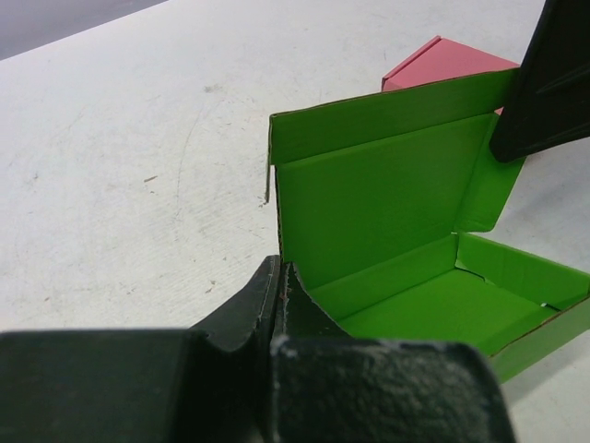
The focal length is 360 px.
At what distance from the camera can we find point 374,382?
0.031 metres

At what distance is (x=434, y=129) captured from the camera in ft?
0.524

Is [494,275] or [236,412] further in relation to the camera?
[494,275]

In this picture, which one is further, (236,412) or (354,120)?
(354,120)

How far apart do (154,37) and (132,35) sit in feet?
0.129

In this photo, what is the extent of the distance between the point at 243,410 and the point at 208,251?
0.215 m

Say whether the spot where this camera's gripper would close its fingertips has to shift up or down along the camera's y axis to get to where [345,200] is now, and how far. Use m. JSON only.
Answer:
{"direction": "up", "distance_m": 0.028}

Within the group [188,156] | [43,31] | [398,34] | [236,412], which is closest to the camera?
[236,412]

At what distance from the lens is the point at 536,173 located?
263 millimetres

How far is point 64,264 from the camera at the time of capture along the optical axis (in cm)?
28.2

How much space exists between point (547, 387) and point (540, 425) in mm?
20

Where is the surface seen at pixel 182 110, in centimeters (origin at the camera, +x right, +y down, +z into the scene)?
(-11.4, -11.9, 37.4)

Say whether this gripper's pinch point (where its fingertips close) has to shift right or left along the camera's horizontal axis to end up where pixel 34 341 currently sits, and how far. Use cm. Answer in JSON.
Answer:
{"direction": "left", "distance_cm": 1.9}

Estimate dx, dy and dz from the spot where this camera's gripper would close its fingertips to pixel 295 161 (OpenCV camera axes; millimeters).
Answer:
(6, -41, -11)

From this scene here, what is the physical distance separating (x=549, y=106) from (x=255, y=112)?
258 mm

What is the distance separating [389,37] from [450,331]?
1.095 ft

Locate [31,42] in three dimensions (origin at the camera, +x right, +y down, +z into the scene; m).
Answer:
(-0.401, -0.280, 0.550)

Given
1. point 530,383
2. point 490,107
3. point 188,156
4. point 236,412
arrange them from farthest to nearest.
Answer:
point 188,156, point 530,383, point 490,107, point 236,412

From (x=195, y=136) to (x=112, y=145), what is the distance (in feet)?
0.287

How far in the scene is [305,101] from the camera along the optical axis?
35.1 cm

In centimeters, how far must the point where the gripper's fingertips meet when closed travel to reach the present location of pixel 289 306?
5.7

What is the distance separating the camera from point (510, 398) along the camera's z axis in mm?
187

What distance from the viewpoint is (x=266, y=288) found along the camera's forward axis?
0.107 meters

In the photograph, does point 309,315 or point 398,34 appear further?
point 398,34

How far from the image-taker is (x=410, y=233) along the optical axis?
0.639ft

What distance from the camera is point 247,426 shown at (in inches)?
2.74

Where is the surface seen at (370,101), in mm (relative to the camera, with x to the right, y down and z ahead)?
(29, -47, 137)
